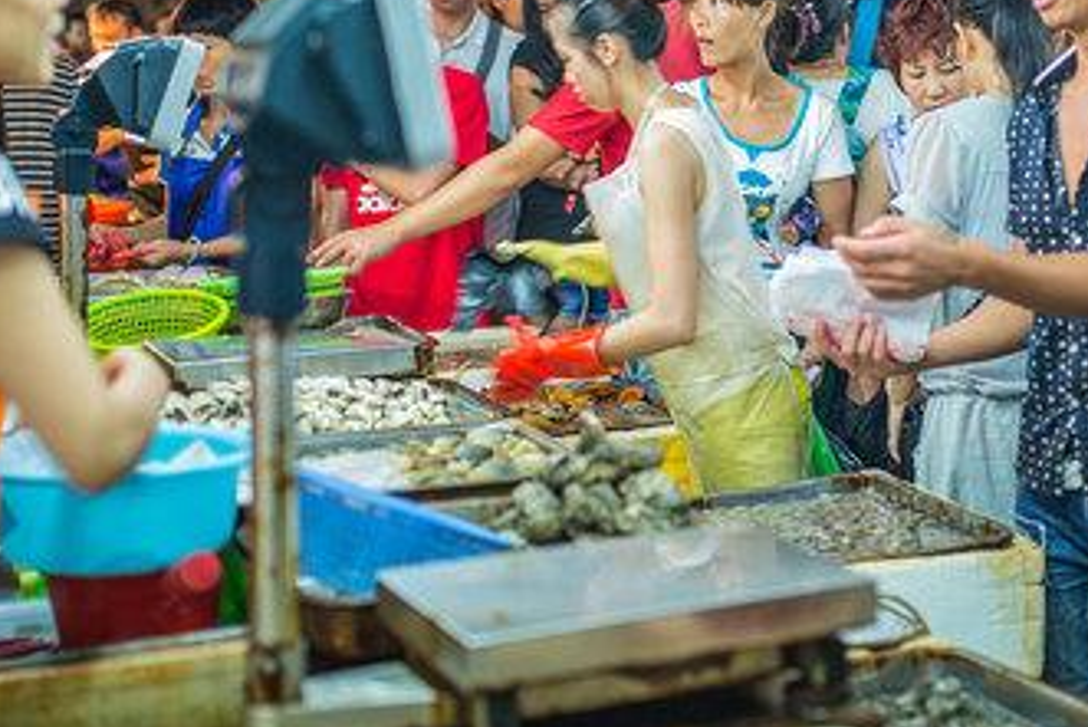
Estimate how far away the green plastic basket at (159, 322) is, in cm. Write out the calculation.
Endpoints: (86, 323), (234, 307)
Actual size ≈ 35.8 cm
Size in pixels = √((234 − 86)² + (323 − 307)²) = 149 px
Focal length ≈ 1800 px
Distance from the camera = focal length × actual size ÷ size in pixels = 1800 × 35.8 ÷ 149 = 432.5 cm
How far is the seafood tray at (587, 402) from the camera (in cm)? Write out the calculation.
Endpoints: (504, 411), (661, 402)
Actual size ≈ 32.8 cm
Size in pixels = √((661 − 504)² + (411 − 402)²) = 157 px
Distance from the camera = focal length × actual size ÷ size in pixels = 1800 × 32.8 ÷ 157 = 376.1 cm
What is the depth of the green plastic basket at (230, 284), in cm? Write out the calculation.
Endpoints: (199, 286), (347, 281)
Actual size ≈ 36.6 cm
Size in pixels = √((347 − 199)² + (286 − 281)²) = 148 px
Distance from the camera = focal length × actual size ÷ size in pixels = 1800 × 36.6 ÷ 148 = 445.1 cm
